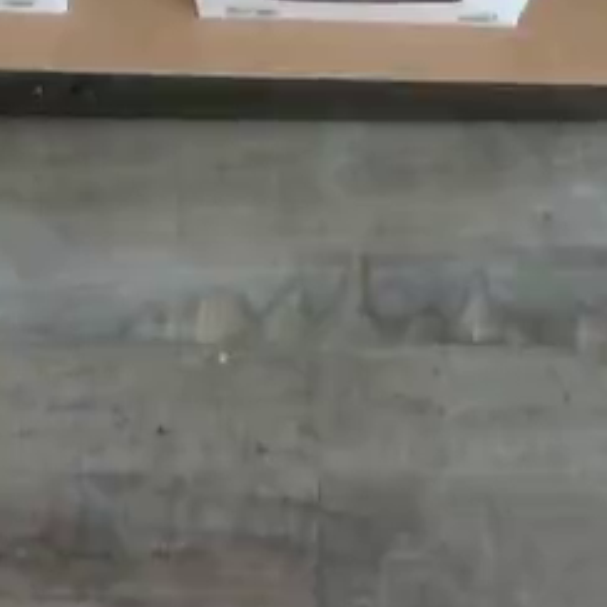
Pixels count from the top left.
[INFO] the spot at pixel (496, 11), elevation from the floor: 88 mm.
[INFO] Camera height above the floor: 619 mm.
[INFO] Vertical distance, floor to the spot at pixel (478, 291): 0 mm.
